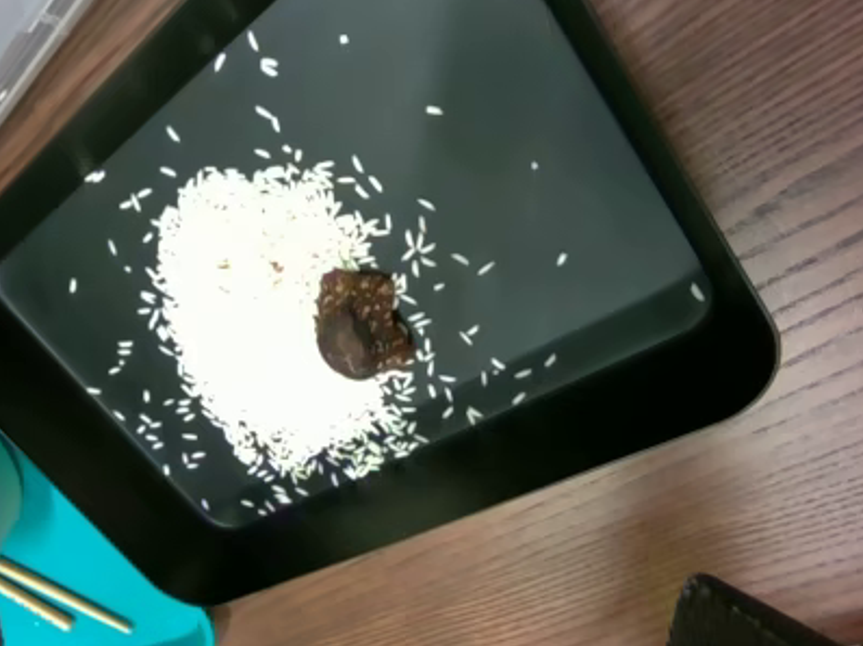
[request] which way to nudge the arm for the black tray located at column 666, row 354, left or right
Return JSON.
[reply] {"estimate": "right"}
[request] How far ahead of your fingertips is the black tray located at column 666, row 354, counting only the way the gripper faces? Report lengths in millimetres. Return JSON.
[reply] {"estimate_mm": 149}
